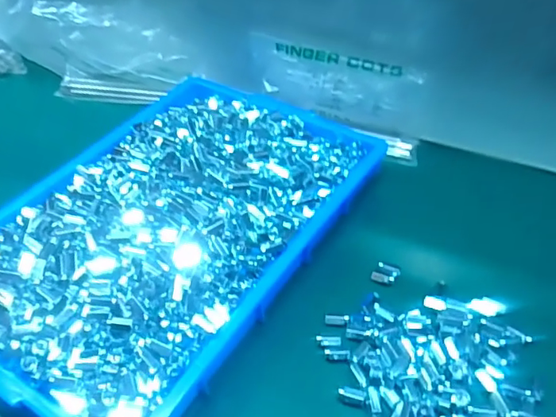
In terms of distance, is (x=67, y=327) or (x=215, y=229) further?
(x=215, y=229)

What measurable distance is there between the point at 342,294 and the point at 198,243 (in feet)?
0.470

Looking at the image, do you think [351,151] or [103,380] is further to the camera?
[351,151]

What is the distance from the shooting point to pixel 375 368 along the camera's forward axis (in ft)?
1.394

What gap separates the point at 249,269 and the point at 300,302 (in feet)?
0.195

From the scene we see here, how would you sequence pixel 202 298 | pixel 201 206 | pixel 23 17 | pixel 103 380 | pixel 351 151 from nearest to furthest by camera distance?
pixel 103 380
pixel 202 298
pixel 201 206
pixel 351 151
pixel 23 17

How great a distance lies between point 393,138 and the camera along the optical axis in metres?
0.635

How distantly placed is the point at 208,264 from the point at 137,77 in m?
0.389

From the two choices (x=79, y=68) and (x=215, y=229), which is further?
(x=79, y=68)

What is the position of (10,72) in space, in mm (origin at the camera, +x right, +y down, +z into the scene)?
(-419, -212, 819)

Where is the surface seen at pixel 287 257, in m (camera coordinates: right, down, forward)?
(0.008, 0.045, 0.477)

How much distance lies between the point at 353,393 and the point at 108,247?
233 millimetres

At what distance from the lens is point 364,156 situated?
22.73 inches

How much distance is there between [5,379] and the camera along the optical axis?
0.396 meters

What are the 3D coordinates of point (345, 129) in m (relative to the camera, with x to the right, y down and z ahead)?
(0.079, -0.093, 0.617)

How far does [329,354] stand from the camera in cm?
44.2

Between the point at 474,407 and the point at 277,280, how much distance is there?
0.618 ft

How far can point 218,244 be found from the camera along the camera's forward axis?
18.03 inches

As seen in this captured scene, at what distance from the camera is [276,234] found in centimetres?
48.3

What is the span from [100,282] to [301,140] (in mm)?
270

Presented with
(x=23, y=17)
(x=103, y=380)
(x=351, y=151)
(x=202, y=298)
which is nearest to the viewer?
(x=103, y=380)

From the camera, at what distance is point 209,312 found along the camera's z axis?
430 mm

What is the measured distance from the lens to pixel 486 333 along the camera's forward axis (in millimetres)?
451
